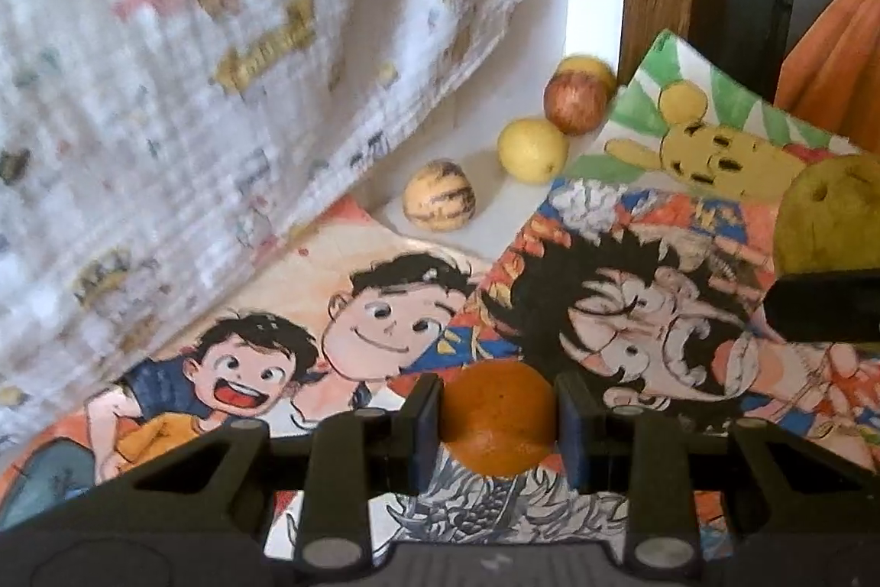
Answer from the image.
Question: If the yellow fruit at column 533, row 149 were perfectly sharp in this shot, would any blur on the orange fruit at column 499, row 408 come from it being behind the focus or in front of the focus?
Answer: in front of the focus

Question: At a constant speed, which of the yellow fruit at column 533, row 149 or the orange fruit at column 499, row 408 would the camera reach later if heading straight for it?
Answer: the yellow fruit

